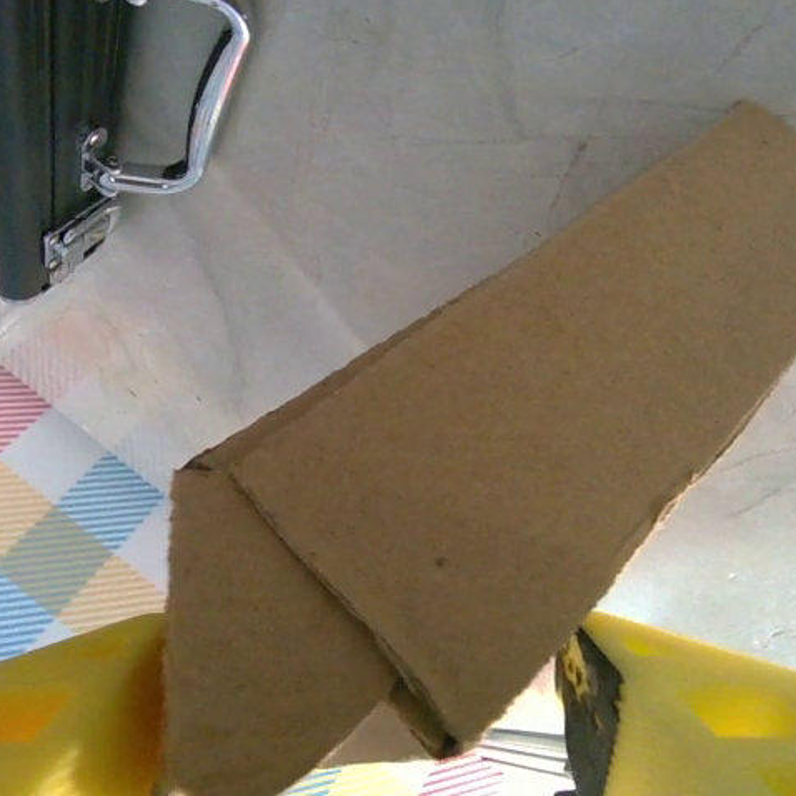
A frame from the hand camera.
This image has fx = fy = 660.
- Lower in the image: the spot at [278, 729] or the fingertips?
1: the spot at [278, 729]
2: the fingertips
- 1: the spot at [278, 729]
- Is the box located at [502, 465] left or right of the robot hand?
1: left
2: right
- 2: right
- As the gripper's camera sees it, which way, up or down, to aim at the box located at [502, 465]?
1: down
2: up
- 2: up
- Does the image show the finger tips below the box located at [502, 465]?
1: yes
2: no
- 1: yes
